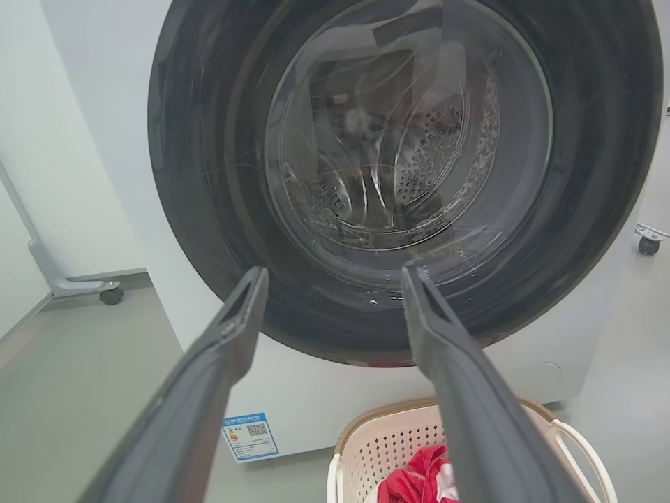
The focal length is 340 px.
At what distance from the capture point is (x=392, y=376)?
0.47 metres

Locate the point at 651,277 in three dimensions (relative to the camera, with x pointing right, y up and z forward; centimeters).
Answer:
(88.5, -7.2, 92.5)

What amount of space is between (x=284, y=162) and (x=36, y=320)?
1.19 m

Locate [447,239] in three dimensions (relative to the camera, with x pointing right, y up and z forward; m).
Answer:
(0.139, 0.015, 0.424)

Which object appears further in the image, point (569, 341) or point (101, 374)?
point (101, 374)

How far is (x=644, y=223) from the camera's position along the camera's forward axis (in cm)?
117.7

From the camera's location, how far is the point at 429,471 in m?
0.46

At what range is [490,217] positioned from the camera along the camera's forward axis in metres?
0.42

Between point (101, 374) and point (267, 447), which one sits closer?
point (267, 447)

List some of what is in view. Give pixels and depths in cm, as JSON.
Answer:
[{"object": "basket", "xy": [386, 436], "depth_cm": 47.4}]

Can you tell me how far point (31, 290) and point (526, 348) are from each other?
4.582 ft

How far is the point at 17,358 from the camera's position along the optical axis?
2.897ft

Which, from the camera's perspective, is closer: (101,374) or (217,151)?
(217,151)

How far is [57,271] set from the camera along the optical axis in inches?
45.67

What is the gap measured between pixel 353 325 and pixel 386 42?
29.2 cm

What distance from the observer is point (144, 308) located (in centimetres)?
103.4

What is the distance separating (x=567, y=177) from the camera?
370mm

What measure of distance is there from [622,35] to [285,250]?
14.50 inches
